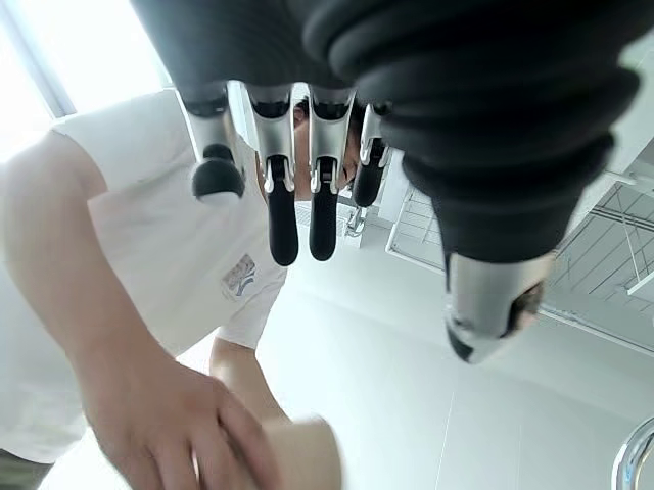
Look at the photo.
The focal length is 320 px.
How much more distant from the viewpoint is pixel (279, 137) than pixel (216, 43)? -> around 82 millimetres
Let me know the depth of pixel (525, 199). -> around 81 millimetres
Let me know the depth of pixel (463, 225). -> around 85 millimetres
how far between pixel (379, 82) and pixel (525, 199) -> around 47 millimetres
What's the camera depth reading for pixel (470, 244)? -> around 85 millimetres
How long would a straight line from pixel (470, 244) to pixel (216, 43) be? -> around 80 millimetres
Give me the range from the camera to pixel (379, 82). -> around 66 millimetres
